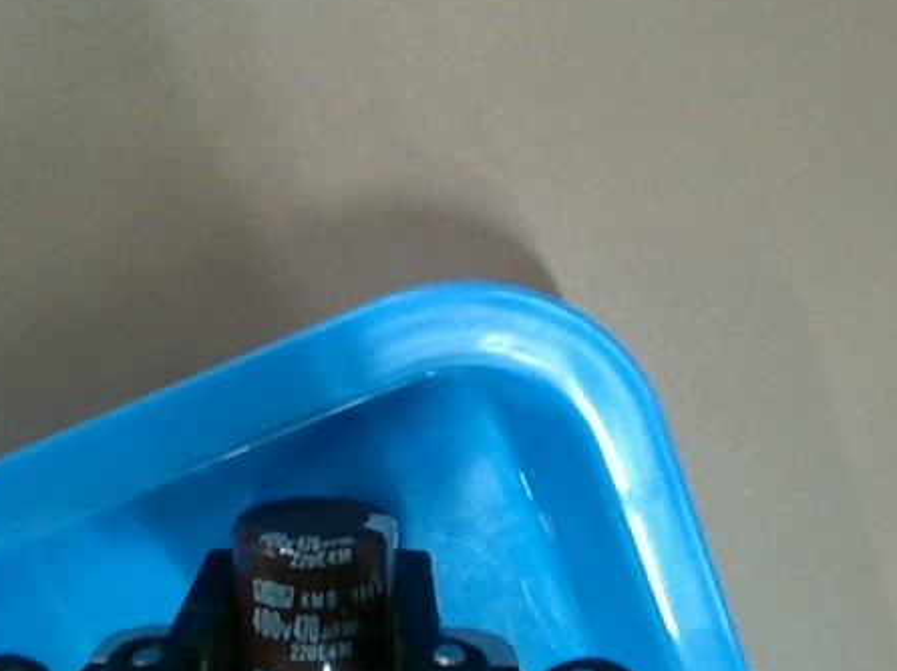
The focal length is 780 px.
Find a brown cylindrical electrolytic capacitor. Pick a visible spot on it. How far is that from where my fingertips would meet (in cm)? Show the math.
Where the fingertips would meet: at (315, 626), depth ≈ 16.4 cm
Brown cylindrical electrolytic capacitor: at (310, 555), depth ≈ 12.8 cm
Forward = object depth - fingertip depth = 12.8 - 16.4 = -3.6 cm
Right of the fingertips ≈ 0.2 cm
Down from the fingertips ≈ -2.6 cm
Distance = √(forward² + right² + down²) = √((-3.6)² + 0.2² + (-2.6)²) = 4.4 cm
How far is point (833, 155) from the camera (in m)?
0.151
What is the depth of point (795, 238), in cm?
15.5
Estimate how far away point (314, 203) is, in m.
0.150
